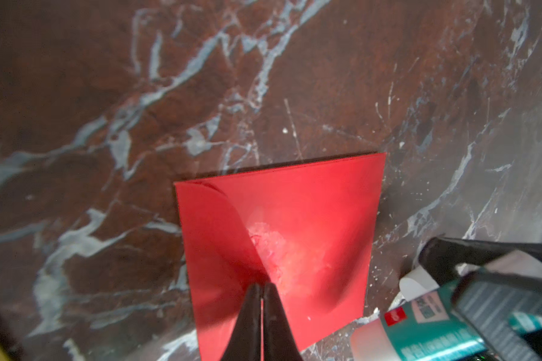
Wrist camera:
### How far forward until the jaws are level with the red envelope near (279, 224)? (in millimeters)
12 mm

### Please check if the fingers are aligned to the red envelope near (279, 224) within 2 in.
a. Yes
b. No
a

